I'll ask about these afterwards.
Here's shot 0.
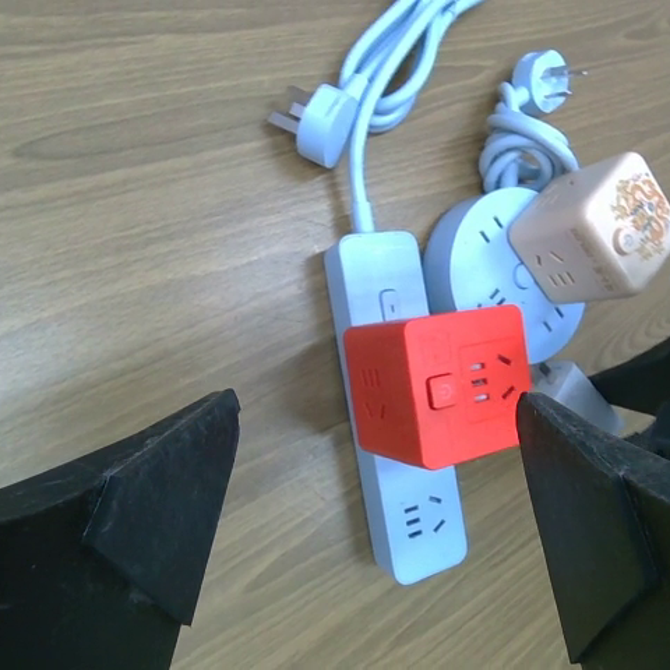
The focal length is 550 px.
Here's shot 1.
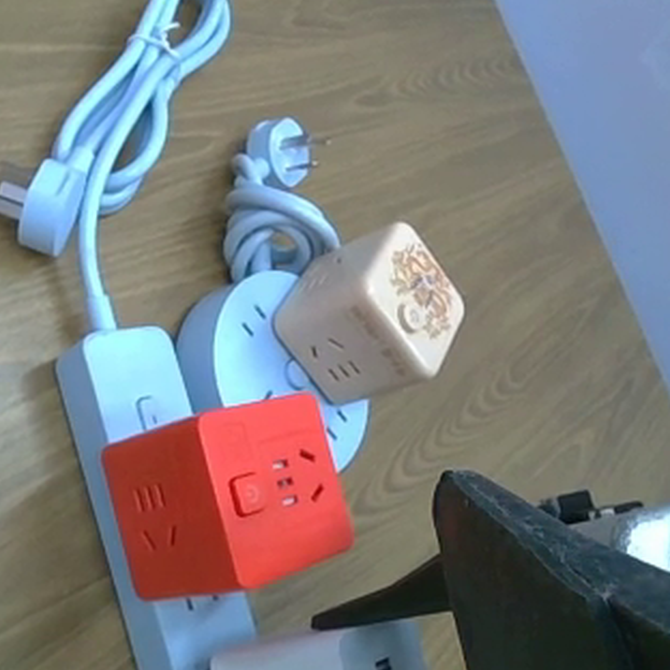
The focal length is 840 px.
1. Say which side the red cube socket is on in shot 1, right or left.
Left.
